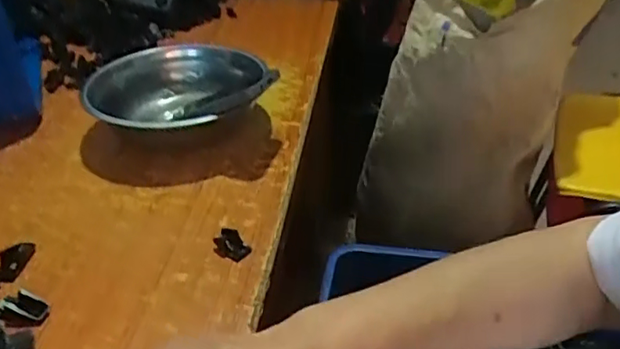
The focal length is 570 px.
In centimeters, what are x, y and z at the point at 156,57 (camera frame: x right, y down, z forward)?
(-18.1, -13.9, 68.0)

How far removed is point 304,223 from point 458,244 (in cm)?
36.9

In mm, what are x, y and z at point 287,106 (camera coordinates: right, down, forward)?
(-26, -80, 680)

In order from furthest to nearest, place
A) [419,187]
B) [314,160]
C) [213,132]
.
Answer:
[314,160] > [419,187] > [213,132]

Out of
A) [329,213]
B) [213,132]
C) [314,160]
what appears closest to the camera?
[213,132]

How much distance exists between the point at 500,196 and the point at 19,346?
3.312 feet

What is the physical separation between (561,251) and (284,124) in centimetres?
34.0

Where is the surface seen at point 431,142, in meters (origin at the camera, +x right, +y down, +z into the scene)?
(0.218, -0.057, 1.031)

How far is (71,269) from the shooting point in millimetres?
474

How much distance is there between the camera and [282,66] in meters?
0.817

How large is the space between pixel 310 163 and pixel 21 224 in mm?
798

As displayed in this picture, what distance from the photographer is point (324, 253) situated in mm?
1502

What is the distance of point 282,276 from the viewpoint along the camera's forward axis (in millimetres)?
1498

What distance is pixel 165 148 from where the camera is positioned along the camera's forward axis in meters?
0.586

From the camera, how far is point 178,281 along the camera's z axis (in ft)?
1.517

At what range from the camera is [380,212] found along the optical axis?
1182 millimetres

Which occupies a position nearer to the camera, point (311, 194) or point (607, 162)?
point (607, 162)

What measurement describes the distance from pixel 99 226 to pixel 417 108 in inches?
21.86

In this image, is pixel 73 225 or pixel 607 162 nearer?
pixel 73 225

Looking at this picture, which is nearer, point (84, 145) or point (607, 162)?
point (84, 145)

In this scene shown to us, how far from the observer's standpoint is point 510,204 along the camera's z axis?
124.6 cm

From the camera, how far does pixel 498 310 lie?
36.5 cm

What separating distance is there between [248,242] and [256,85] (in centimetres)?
23.6
